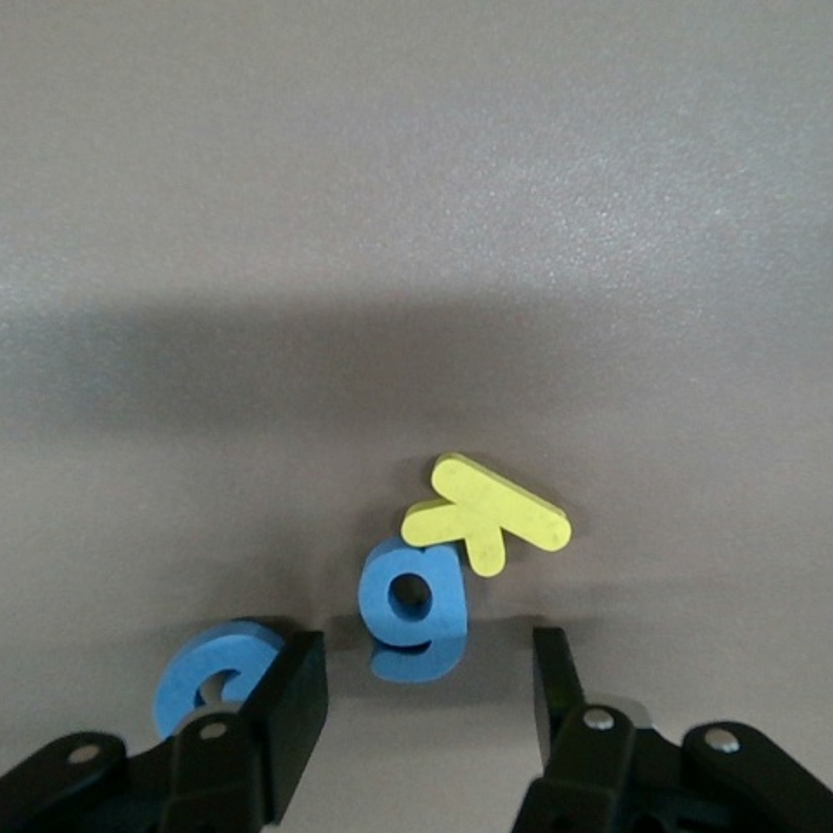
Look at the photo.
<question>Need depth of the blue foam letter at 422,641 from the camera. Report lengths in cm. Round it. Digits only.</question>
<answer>15</answer>
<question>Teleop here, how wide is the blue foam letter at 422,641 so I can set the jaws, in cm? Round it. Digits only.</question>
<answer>2</answer>
